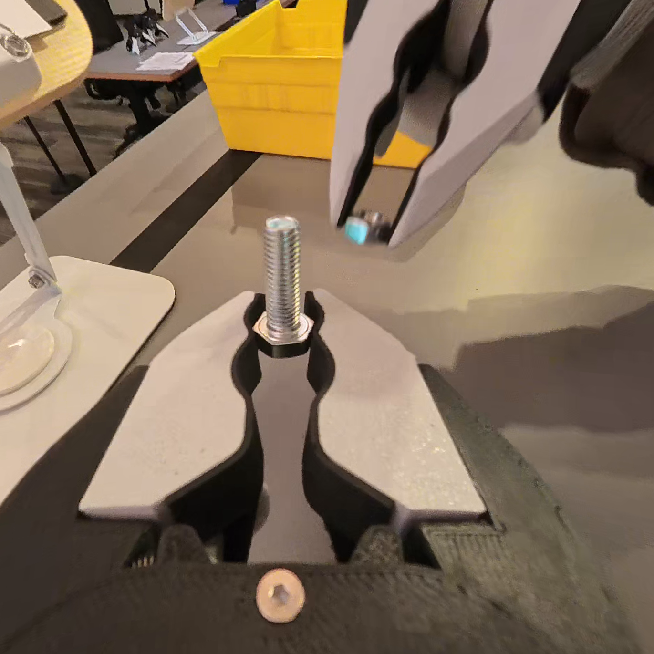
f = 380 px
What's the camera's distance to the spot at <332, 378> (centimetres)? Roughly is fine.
9 centimetres

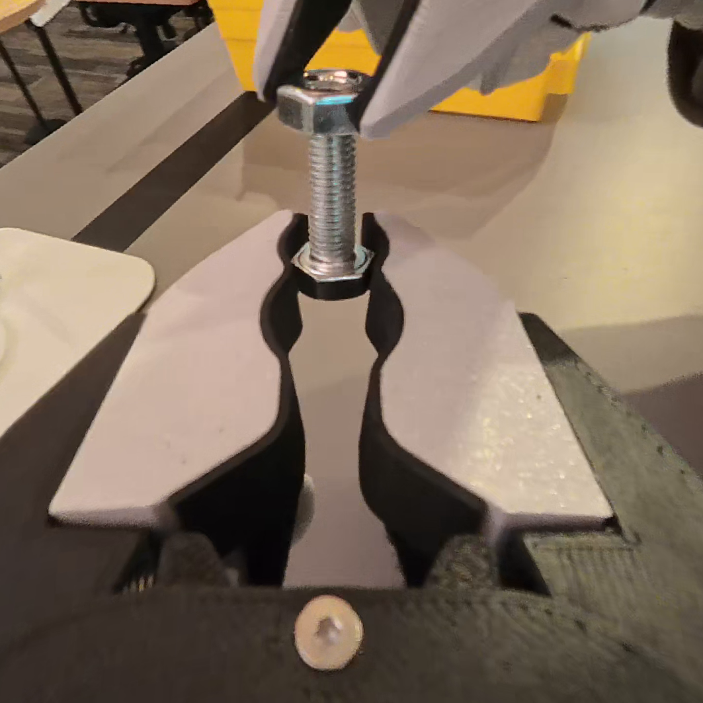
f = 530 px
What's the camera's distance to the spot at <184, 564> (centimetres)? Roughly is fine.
6 centimetres

